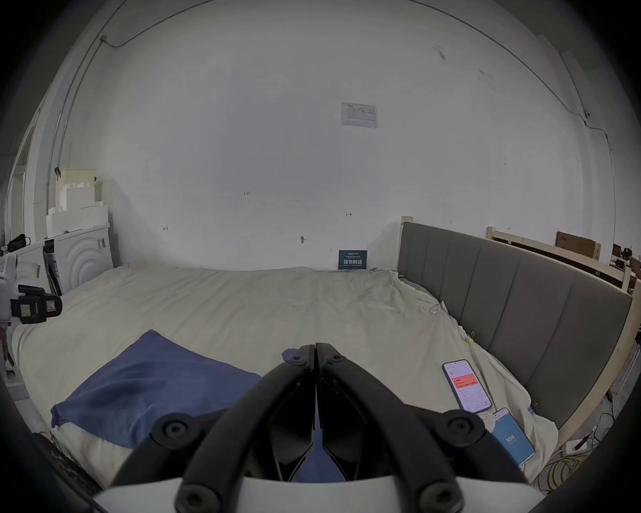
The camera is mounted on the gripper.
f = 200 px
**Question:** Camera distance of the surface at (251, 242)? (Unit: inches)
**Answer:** Its depth is about 46.6 inches.

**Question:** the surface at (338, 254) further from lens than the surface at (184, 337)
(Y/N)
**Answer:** Y

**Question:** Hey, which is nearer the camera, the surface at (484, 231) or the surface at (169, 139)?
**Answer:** The surface at (169, 139) sits closer.

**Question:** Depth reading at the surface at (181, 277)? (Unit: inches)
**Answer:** About 37.5 inches from the camera.

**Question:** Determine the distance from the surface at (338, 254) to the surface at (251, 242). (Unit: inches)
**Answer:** Approximately 21.1 inches.

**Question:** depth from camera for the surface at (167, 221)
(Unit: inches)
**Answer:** Estimated at 44.3 inches.

